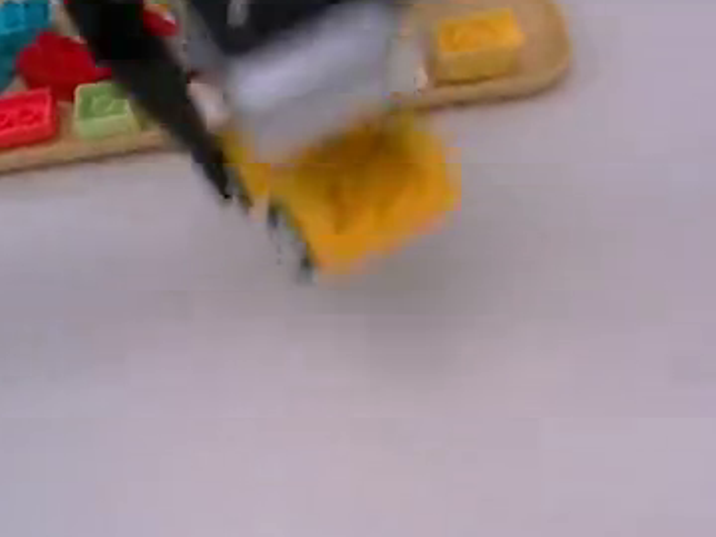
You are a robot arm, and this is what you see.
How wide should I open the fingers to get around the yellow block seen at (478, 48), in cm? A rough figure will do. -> 5 cm
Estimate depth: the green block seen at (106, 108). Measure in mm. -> 437 mm
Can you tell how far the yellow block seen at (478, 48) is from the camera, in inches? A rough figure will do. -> 17 in
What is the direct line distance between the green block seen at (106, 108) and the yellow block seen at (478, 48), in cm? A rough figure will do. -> 21 cm
